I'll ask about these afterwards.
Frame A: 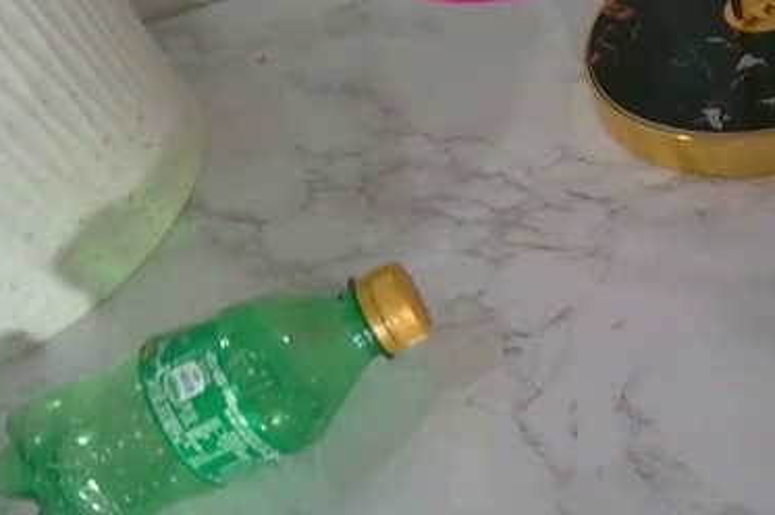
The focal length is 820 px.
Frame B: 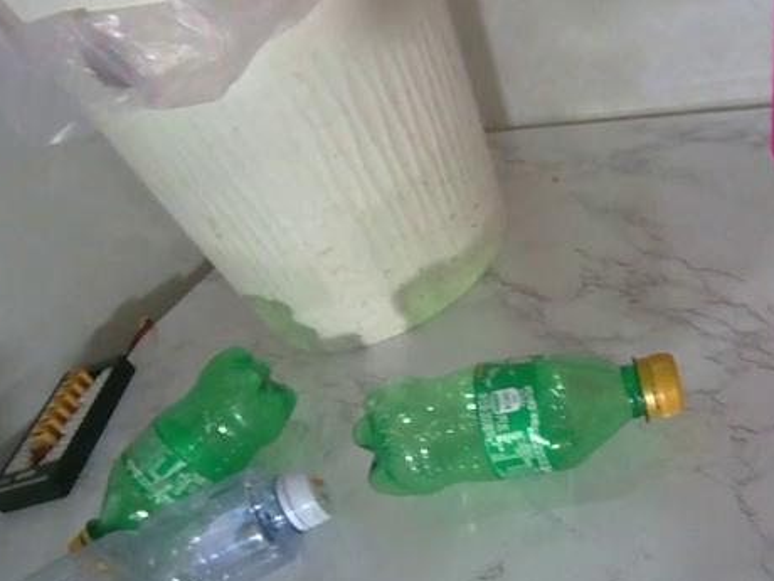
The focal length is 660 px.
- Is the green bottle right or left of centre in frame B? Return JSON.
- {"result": "right"}
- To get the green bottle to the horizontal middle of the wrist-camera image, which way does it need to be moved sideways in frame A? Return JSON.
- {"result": "right"}
